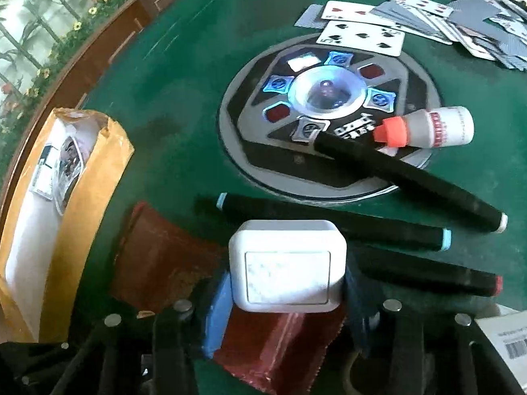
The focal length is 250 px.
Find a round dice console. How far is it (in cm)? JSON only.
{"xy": [325, 90], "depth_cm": 19.5}
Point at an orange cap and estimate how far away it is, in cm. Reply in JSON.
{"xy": [395, 132], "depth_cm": 14.9}
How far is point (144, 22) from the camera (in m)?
0.912
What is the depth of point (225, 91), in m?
0.222
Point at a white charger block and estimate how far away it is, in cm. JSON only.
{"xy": [287, 266], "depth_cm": 9.6}
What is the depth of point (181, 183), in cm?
19.2
